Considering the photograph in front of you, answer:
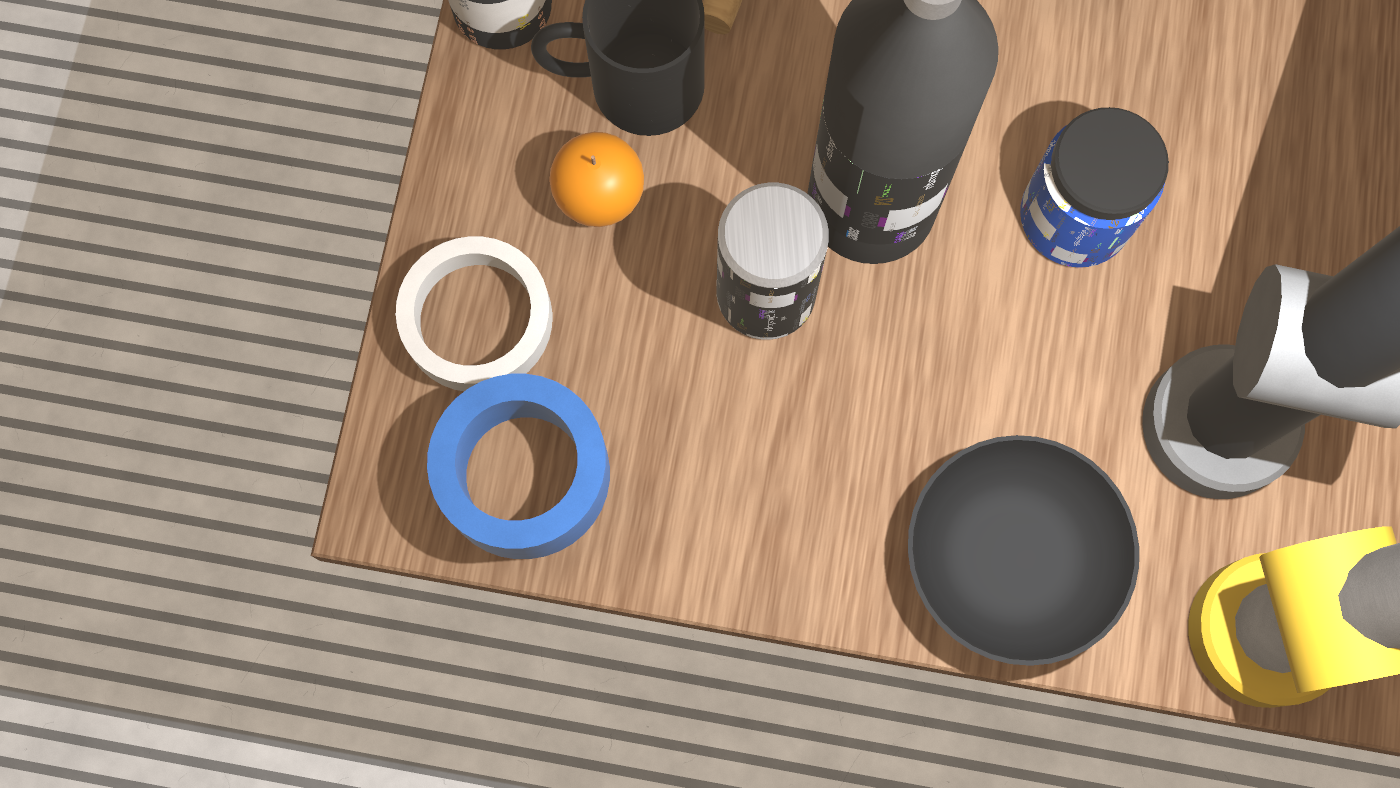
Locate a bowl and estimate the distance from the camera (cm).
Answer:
[1023, 550], 102.2 cm

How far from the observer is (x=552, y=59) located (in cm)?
106.4

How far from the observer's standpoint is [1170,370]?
1.02 meters

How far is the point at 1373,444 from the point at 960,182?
318 mm

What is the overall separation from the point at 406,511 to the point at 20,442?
2.766ft

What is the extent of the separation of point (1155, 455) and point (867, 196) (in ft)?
0.85

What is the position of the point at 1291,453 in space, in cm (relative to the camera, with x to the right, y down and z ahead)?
(37.1, 3.7, 100.5)

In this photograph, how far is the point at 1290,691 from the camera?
0.97 m

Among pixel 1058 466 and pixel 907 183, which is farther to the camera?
pixel 1058 466

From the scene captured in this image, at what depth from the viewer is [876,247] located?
103.9 centimetres

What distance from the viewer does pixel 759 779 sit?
5.270ft

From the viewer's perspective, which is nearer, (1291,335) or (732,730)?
(1291,335)

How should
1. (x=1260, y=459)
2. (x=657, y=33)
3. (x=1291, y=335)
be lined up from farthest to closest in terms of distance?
(x=657, y=33)
(x=1260, y=459)
(x=1291, y=335)

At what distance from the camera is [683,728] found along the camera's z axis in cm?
161.8

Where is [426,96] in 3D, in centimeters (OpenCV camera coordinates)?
(-18.8, -20.4, 110.1)

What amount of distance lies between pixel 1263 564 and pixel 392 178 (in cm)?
113.4

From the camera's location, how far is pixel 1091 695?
3.299 ft

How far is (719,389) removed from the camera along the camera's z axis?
1.05 meters
